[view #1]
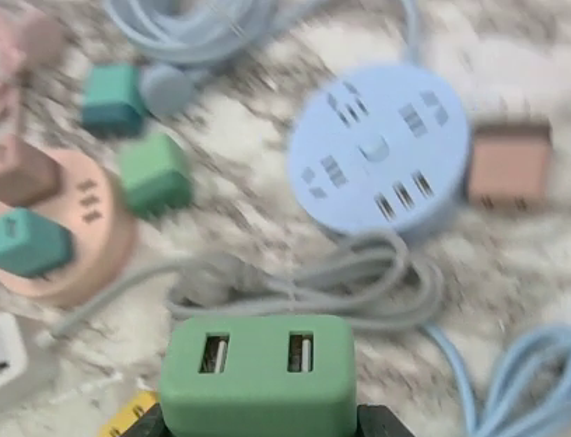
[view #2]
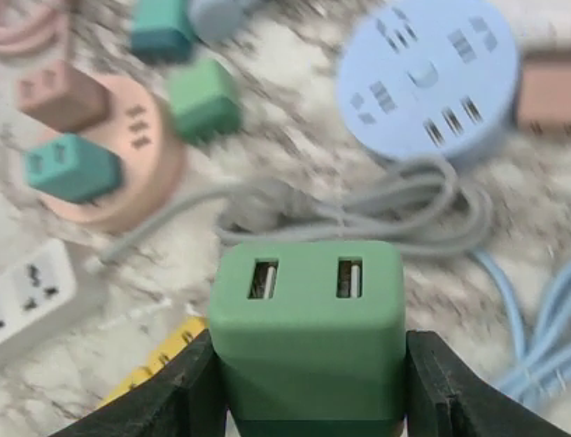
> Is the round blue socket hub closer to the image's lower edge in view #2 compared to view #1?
No
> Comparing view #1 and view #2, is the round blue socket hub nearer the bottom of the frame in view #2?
No
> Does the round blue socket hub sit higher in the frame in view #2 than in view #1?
Yes
